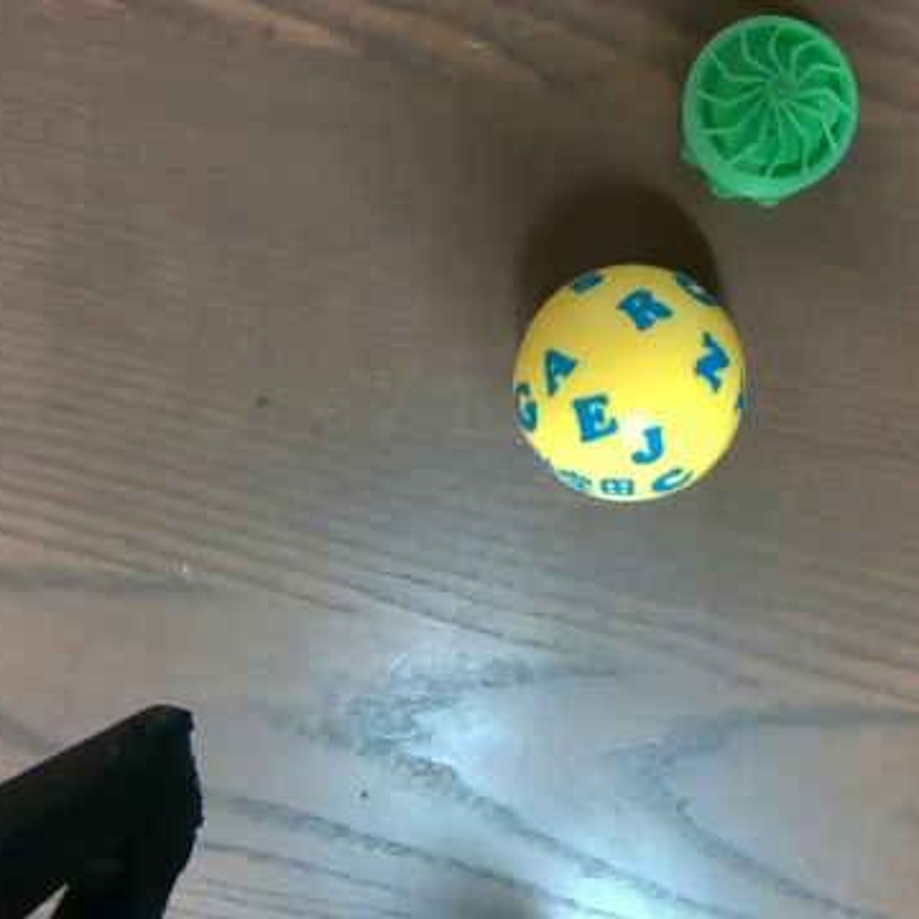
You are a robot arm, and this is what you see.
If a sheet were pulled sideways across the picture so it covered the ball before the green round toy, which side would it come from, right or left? left
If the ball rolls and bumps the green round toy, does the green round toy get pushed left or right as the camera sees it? right
